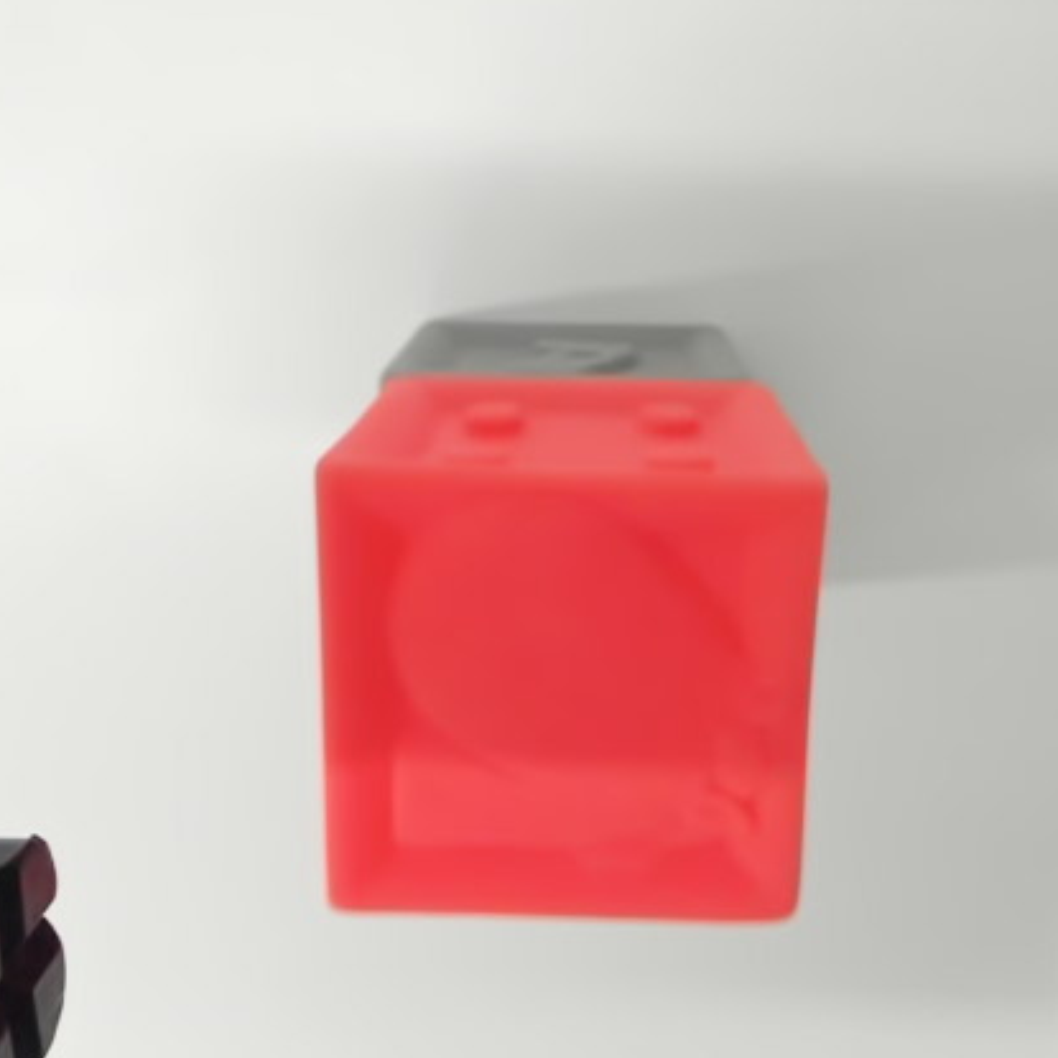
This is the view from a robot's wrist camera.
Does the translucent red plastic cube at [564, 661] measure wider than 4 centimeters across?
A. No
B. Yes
B
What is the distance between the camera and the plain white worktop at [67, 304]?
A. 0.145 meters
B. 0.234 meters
B
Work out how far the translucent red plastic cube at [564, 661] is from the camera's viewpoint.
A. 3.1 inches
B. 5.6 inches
B
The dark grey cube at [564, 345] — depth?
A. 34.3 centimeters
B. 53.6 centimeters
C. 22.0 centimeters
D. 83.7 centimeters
C
